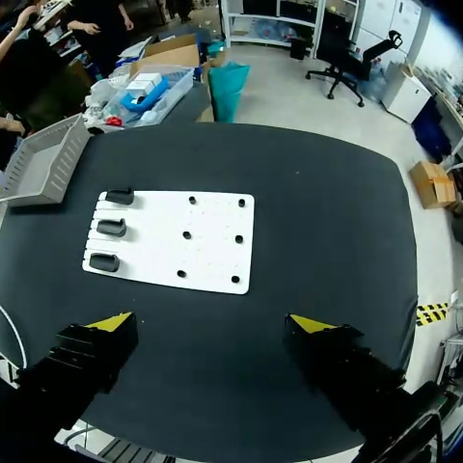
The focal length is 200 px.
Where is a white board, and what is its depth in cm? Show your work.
Location: (207, 245)
Opposite edges: (165, 286), (172, 191)
Span in pixels = √((172 − 165)² + (286 − 191)²) = 95 px
Actual span ≈ 15.9 cm
Distance from the camera = focal length × actual span ÷ span in pixels = 200 × 15.9 ÷ 95 = 33.5 cm
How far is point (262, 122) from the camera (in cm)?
131.9
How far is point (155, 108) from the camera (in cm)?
54.5
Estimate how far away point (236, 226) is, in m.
0.314
